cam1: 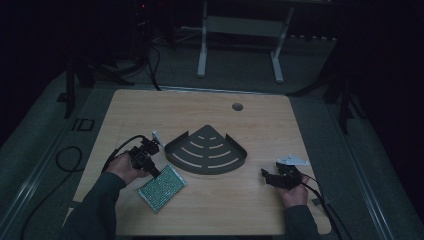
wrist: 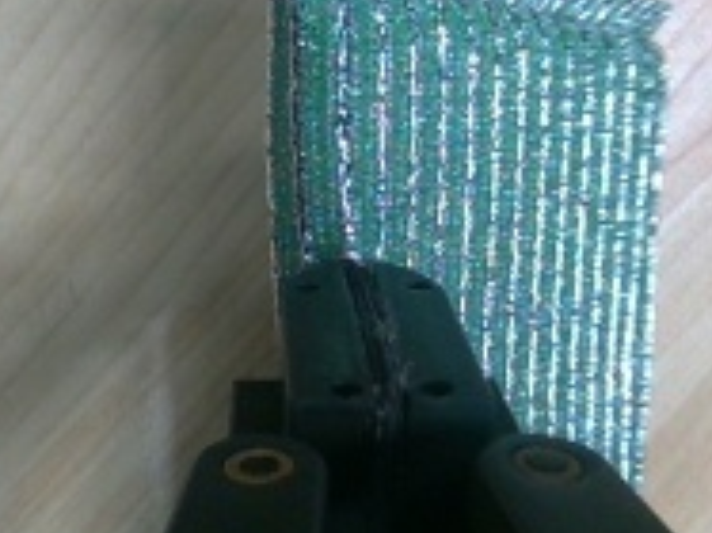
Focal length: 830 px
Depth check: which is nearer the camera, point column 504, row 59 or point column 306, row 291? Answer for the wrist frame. point column 306, row 291
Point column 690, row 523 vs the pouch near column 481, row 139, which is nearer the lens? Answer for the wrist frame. the pouch near column 481, row 139
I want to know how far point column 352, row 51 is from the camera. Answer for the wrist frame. 0.122m
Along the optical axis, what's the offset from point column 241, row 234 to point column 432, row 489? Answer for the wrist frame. -0.062m
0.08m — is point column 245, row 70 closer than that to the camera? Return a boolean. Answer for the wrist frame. false
